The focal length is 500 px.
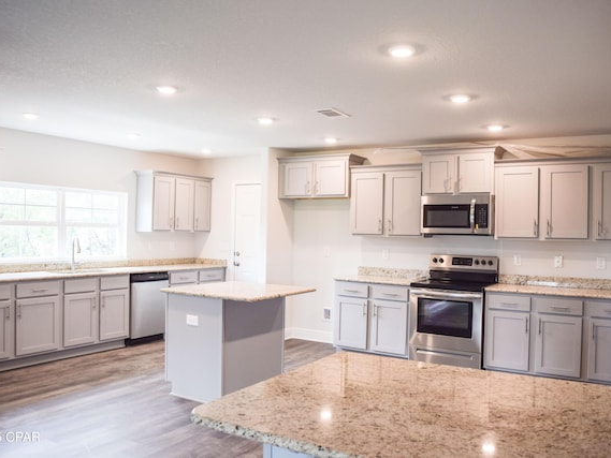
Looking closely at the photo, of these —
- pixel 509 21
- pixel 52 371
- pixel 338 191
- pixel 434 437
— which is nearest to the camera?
pixel 434 437

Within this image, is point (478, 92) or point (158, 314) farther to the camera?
point (158, 314)

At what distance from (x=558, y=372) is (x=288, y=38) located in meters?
3.82

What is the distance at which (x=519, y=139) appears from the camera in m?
5.29

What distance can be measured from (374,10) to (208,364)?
2.86m

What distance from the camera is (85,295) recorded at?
17.8ft

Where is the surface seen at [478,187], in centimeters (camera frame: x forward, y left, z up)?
(508, -175, 42)

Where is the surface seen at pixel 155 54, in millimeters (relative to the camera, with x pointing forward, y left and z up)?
(2903, 868, 1010)

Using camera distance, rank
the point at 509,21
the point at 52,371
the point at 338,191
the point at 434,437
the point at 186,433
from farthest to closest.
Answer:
the point at 338,191 → the point at 52,371 → the point at 186,433 → the point at 509,21 → the point at 434,437

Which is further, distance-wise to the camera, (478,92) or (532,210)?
(532,210)

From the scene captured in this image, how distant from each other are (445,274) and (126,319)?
3.68 meters

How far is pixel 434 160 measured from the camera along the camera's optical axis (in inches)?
208

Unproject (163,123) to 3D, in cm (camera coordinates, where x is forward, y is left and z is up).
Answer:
(487, 137, 102)

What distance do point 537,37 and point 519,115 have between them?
70.7 inches

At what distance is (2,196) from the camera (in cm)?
537

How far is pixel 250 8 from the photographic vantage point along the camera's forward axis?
228cm

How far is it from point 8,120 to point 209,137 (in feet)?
6.43

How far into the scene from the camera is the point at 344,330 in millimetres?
5652

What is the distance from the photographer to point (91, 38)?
8.79 ft

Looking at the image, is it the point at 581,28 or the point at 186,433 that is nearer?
the point at 581,28

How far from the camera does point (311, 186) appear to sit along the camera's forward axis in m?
6.09

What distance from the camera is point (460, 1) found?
217cm

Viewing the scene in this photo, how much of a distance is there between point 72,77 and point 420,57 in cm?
231
